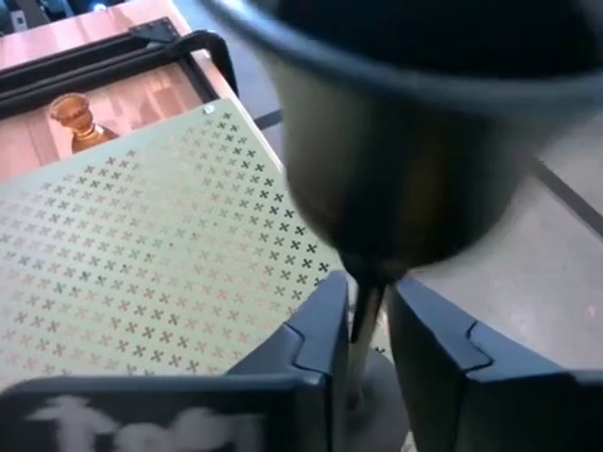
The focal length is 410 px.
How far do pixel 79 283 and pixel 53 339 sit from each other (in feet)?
0.12

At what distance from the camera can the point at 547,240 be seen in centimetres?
133.3

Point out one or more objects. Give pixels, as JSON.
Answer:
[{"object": "cup", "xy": [440, 126]}]

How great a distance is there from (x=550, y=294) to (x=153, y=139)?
4.295 feet

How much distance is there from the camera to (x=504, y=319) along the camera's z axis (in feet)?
3.94

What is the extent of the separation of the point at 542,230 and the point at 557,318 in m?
0.32

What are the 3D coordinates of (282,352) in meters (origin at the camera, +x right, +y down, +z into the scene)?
(-0.003, 0.020, 0.065)

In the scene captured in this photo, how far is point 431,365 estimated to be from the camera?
7.2cm

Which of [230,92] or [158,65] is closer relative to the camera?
[230,92]

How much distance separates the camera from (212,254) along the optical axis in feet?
0.90

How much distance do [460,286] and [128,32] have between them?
1109 millimetres

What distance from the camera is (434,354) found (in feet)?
0.23

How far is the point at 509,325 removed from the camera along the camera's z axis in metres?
1.19

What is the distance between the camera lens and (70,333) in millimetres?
252

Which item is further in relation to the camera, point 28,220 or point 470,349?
point 28,220

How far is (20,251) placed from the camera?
28.4 centimetres

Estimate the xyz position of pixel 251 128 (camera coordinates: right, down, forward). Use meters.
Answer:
(-0.039, -0.078, 0.333)

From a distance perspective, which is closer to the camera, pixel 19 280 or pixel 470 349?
pixel 470 349
